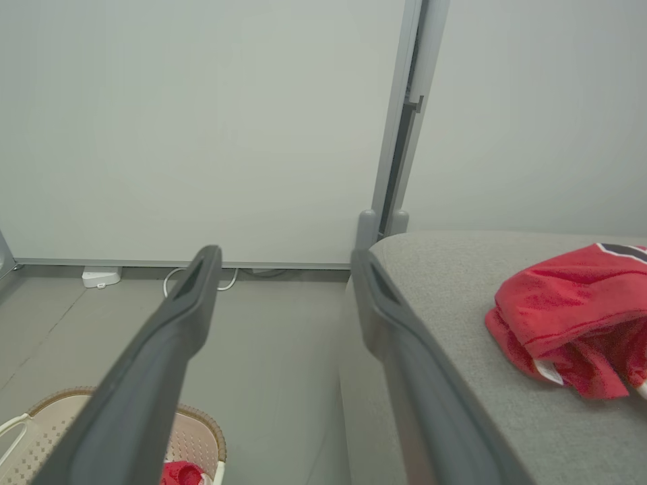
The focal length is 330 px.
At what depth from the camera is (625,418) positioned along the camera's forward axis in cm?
25.1

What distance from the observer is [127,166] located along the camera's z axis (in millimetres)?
680

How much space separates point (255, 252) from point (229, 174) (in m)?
0.216

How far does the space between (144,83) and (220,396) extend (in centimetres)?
62.6

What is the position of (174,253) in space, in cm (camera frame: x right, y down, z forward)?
(-38.5, 2.9, 81.5)

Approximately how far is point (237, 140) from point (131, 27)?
0.895 feet

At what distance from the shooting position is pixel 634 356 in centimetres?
24.4

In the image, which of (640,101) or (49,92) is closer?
(49,92)

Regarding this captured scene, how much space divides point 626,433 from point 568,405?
37 mm

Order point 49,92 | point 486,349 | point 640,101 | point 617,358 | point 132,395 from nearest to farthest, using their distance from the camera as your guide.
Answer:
1. point 132,395
2. point 617,358
3. point 486,349
4. point 49,92
5. point 640,101

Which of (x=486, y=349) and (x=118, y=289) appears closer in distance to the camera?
(x=486, y=349)

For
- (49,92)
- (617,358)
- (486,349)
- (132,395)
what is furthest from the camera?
(49,92)

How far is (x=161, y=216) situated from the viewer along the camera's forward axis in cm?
75.4

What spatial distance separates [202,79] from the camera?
60.7 centimetres

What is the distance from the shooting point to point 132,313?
76.0cm

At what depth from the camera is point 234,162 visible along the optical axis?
0.703m

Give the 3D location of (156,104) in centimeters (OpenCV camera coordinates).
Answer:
(-33.4, -27.7, 62.0)

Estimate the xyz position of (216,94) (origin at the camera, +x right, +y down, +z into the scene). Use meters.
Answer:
(-0.212, -0.293, 0.625)

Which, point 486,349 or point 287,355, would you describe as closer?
point 486,349

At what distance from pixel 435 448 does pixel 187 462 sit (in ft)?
1.792

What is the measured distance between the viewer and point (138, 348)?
0.066 m

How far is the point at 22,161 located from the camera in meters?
0.646

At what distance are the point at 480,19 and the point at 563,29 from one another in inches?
6.35
